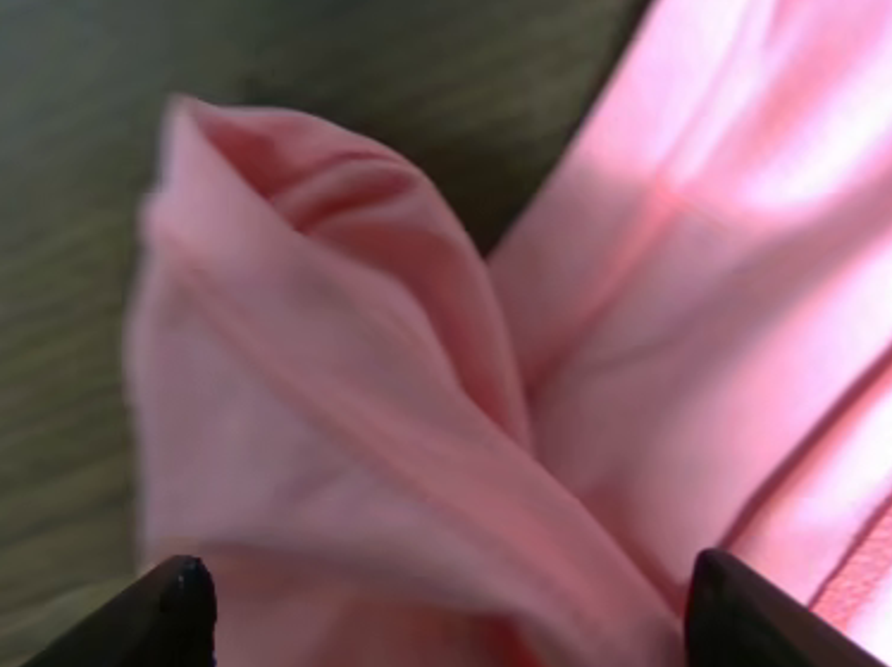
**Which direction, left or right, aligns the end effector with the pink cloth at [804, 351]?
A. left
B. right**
B

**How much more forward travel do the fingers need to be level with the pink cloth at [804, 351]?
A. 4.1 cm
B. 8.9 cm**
A

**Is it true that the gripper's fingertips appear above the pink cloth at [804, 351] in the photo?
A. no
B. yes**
A

